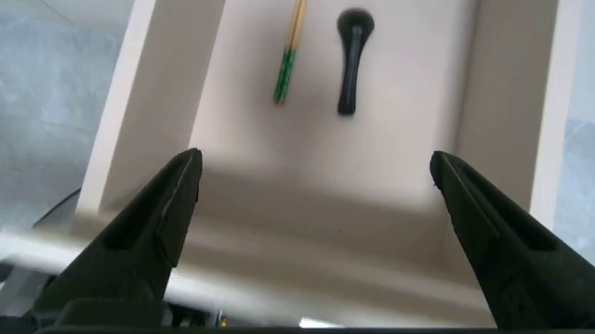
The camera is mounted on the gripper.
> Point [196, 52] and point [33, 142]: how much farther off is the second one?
45.5 centimeters
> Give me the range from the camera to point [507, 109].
25.6 centimeters
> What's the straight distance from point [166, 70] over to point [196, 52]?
6.1 centimeters
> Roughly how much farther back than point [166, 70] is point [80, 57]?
50.5 centimeters
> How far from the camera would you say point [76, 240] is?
20.6 centimeters
